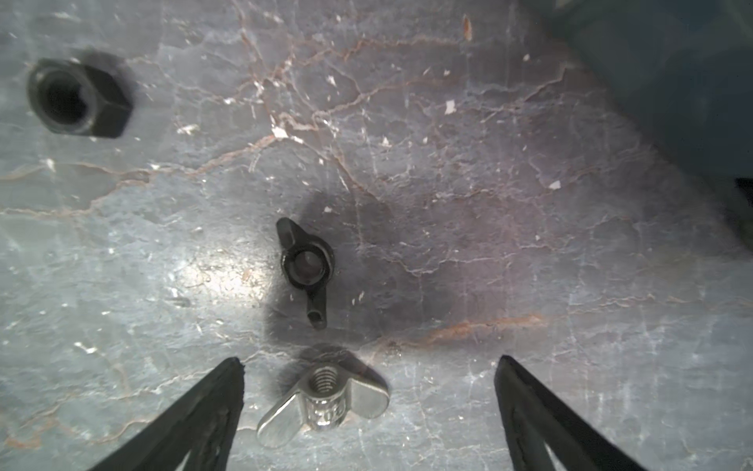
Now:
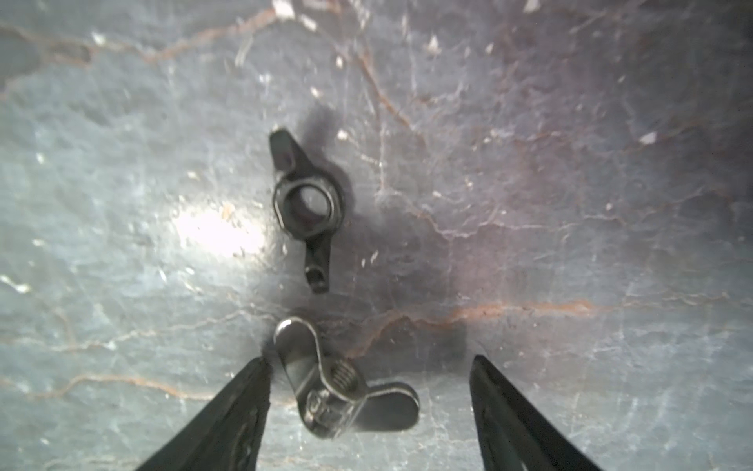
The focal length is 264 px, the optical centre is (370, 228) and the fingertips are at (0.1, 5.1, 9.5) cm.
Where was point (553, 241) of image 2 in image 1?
[500, 268]
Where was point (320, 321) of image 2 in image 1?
[323, 352]
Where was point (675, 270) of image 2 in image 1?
[603, 280]
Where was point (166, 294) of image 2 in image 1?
[201, 343]
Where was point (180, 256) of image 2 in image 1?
[212, 312]
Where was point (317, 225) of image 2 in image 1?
[315, 277]
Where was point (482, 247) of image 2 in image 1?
[444, 279]
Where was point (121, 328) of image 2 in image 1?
[166, 375]
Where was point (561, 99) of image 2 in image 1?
[483, 166]
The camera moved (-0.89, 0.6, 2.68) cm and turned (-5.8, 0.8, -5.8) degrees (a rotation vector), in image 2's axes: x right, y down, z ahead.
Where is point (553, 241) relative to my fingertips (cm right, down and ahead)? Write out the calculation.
Match in image 1: (500, 268)
Lens distortion: small
Without the rotation = (500, 268) rotated by (5.8, -0.8, 5.8) degrees = (491, 253)
Disparity in x = 491 - 553 = -62 px
Pixels from centre = 491 - 370 = 121 px
Depth = (focal length * move right - pixels from centre * move ahead) / disparity = (264 * (-0.89) - 121 * 2.68) / (-62) = (-234.96 - 324.28) / (-62) = -559.24 / (-62) = 9.0 cm
Right of the camera = (x - centre x) * depth / focal length = (553 - 370) * 9.0 / 264 = 6.2 cm
Down from the camera = (y - centre y) * depth / focal length = (241 - 228) * 9.0 / 264 = 0.4 cm
Offset = (right, down, depth) - fingertips = (6.2, 0.4, 9.0) - (0.1, 5.1, 9.5) = (6.1, -4.7, -0.5) cm
Would the fingertips close on that exact spot? no
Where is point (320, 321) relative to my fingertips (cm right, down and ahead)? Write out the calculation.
Match in image 1: (323, 352)
Lens distortion: small
Without the rotation = (323, 352) rotated by (5.8, -0.8, 5.8) degrees = (311, 316)
Disparity in x = 311 - 320 = -9 px, too small to triangulate
Depth ≈ 9.5 cm
Right of the camera ≈ -1.8 cm
Down from the camera ≈ 3.1 cm
Offset = (right, down, depth) - fingertips = (-1.8, 3.1, 9.5) - (0.1, 5.1, 9.5) = (-1.9, -2.0, 0.0) cm
Would the fingertips close on that exact spot? maybe
